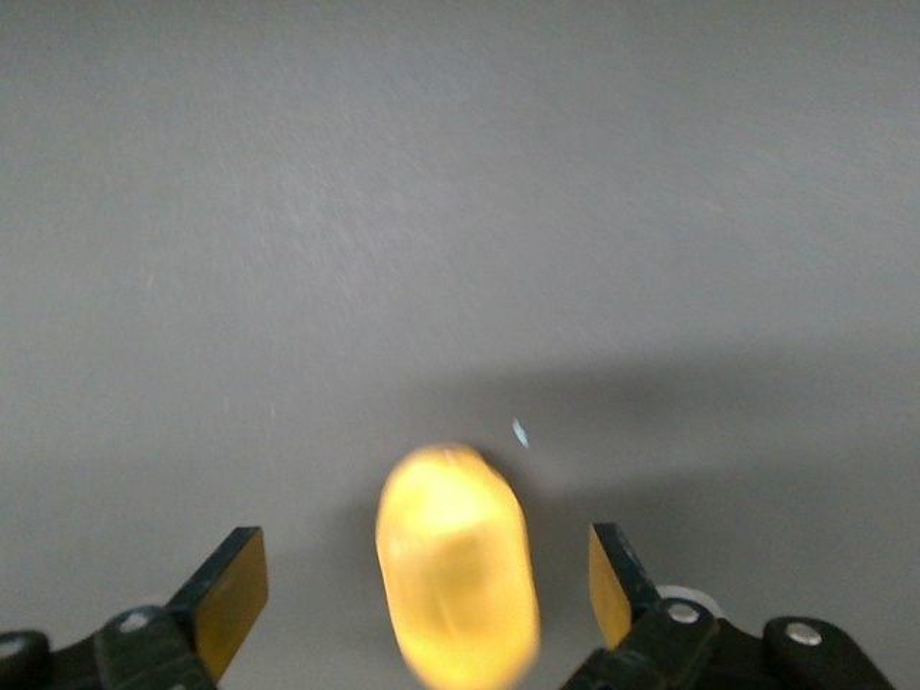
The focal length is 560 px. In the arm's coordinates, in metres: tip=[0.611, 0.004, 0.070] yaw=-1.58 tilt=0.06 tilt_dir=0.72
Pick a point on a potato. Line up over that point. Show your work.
Potato: pixel (456, 569)
Spot straight below the gripper: (439, 523)
Offset right in the image ≈ 0.006 m
Offset up in the image ≈ -0.016 m
Image right, in the arm's axes = (cos(yaw), sin(yaw)) = (cos(-1.58), sin(-1.58)) = (-0.009, -1.000)
Image up, in the arm's axes = (-sin(yaw), cos(yaw)) = (1.000, -0.009)
Move = offset right × image right + offset up × image up = 0.006 × (-0.009, -1.000) + (-0.016) × (1.000, -0.009) = (-0.016, -0.006) m
Target = tip + move = (0.611, 0.004) + (-0.016, -0.006) = (0.595, -0.002) m
Length of the move = √((-0.016)² + (-0.006)²) = 0.017 m
Lined up before moving (within 0.02 m)? 0.017 < 0.02, so yes
